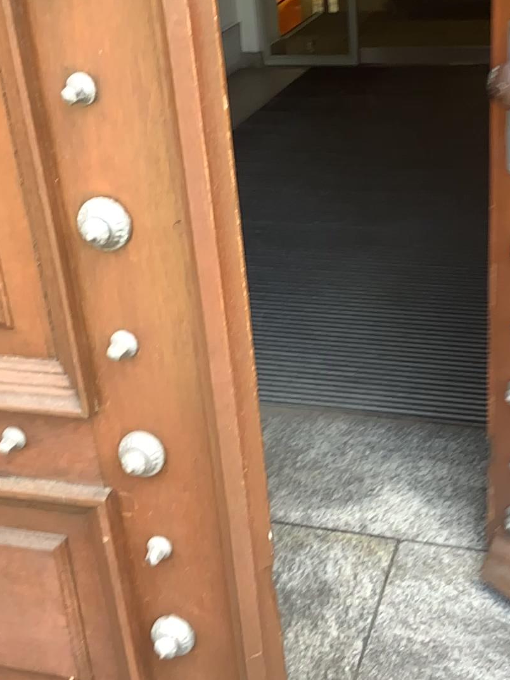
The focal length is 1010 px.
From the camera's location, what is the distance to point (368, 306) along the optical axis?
337cm

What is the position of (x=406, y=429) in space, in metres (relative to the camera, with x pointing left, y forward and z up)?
(-0.40, 2.66, -0.24)

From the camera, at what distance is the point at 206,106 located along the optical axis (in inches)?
39.5

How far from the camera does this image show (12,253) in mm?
1229

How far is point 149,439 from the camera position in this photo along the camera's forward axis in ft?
4.18

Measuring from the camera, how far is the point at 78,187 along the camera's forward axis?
113 cm

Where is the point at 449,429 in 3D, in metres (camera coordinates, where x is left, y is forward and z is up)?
(-0.51, 2.65, -0.24)

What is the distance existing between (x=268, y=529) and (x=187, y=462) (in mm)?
1091

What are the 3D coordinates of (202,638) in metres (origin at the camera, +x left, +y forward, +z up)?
(0.07, 1.41, -0.41)

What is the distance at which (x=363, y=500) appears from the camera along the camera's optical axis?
2405 millimetres

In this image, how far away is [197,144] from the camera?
1.03 m

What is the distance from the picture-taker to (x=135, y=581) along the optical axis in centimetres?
140

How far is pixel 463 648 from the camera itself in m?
1.96
